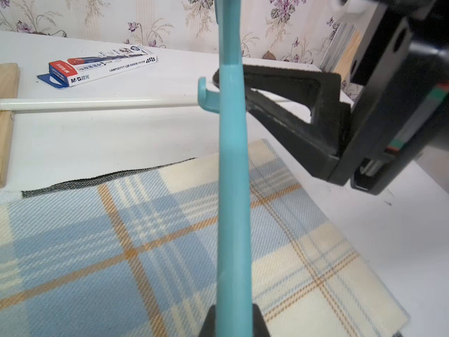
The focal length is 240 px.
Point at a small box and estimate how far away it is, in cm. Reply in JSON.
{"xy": [72, 71], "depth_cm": 38.2}
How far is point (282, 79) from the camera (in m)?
0.147
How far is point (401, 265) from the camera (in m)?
0.325
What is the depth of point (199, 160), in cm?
30.5
